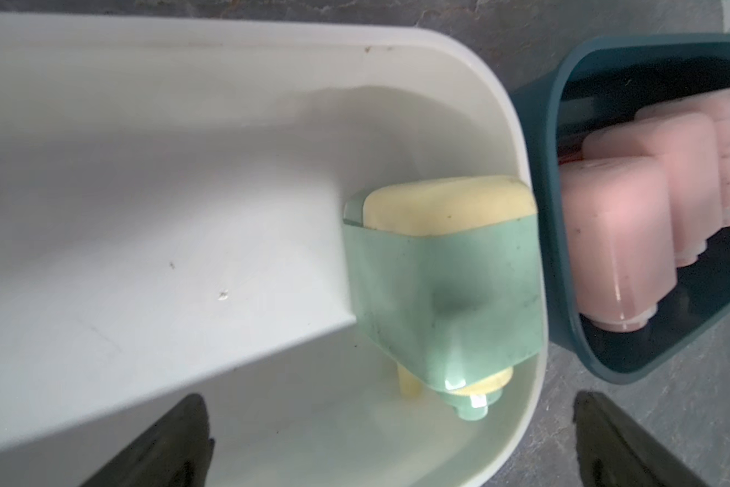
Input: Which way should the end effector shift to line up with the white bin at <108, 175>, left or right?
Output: left
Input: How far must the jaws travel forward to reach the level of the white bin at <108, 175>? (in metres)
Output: 0.069m
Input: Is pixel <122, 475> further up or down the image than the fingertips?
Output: down
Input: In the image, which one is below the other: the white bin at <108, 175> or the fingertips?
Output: the fingertips
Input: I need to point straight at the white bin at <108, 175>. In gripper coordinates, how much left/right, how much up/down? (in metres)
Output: 0.106m left and 0.035m up
